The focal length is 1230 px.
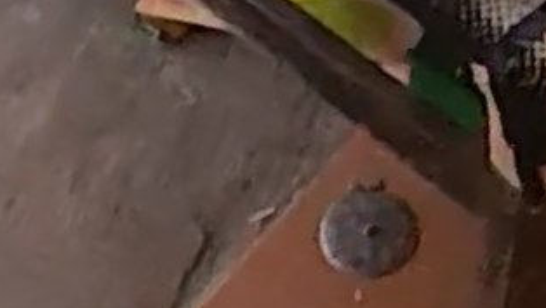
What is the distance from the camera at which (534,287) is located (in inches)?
37.27

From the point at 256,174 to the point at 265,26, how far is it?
157mm

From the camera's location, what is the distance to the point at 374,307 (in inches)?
38.62

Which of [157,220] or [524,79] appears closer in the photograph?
[524,79]

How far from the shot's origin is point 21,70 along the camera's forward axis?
111.5 cm

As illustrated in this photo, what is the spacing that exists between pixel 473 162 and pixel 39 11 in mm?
476

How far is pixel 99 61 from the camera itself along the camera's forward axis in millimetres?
1113

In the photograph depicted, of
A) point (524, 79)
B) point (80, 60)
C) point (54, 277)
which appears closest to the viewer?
point (524, 79)

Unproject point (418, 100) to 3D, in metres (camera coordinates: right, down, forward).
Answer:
(0.101, -0.037, 0.852)

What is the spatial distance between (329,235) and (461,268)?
0.11 metres

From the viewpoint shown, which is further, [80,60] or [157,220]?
[80,60]

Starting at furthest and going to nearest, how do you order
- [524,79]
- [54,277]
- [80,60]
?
[80,60], [54,277], [524,79]

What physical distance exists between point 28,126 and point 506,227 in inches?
16.81

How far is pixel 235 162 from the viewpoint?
102.5cm

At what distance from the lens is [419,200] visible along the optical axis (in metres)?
0.97

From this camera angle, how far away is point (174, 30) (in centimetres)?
110.0

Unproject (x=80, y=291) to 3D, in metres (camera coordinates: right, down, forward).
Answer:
(-0.151, 0.109, 0.981)

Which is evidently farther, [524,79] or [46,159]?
[46,159]

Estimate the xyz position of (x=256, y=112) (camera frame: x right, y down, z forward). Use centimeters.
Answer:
(-1.4, -3.5, 104.4)

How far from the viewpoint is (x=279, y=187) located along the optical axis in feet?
3.30

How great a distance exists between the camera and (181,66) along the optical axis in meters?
1.09

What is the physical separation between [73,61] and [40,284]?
8.73 inches

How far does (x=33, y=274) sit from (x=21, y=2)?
0.889 ft
